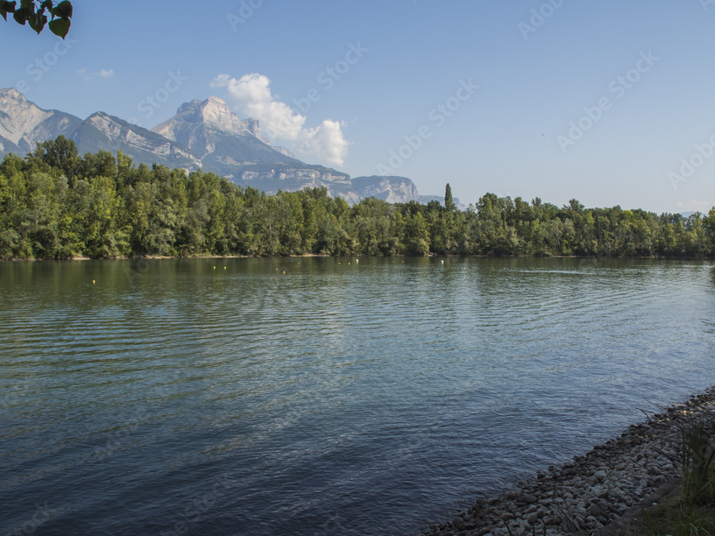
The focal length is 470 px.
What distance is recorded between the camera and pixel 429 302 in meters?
50.2

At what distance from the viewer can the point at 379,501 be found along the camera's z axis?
1162cm

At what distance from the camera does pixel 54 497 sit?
38.5ft

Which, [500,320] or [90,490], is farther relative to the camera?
[500,320]

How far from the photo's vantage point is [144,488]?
40.1 feet

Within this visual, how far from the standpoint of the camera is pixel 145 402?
1858cm

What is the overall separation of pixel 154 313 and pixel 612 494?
37.2 m

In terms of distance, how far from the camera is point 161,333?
104 ft

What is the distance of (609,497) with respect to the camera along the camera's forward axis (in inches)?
425

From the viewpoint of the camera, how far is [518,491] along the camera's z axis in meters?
11.8

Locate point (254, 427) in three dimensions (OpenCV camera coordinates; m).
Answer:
(-3.58, 5.58, 16.30)

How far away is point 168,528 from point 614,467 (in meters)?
11.5

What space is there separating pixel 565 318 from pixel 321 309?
2190 centimetres

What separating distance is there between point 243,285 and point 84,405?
46.7m

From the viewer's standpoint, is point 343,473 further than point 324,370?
No

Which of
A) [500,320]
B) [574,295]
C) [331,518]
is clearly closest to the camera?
[331,518]

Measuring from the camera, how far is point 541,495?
11.2 metres

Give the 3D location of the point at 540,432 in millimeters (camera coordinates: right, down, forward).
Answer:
(6262, 5637, 15815)

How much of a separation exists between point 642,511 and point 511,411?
28.1 feet

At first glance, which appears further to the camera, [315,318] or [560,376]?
[315,318]

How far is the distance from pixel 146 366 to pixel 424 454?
15993 millimetres

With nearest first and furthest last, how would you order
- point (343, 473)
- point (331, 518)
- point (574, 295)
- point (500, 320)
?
point (331, 518)
point (343, 473)
point (500, 320)
point (574, 295)

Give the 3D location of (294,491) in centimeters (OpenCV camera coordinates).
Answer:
(-162, 580, 1208)
